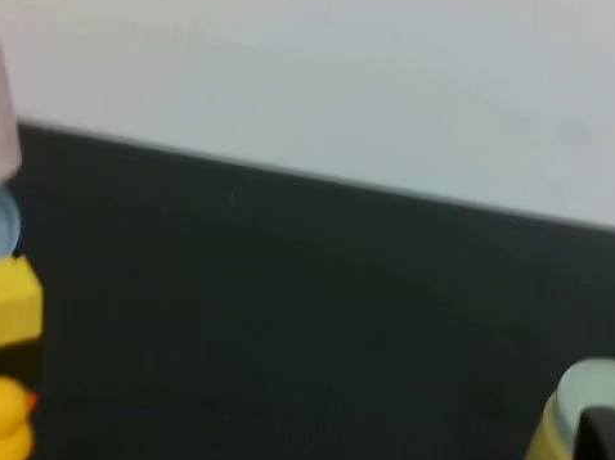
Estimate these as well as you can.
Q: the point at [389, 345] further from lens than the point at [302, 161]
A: no
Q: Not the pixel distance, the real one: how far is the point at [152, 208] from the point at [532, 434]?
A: 0.288 m
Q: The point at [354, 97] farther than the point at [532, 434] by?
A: 0.142 m
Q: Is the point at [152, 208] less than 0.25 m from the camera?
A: no
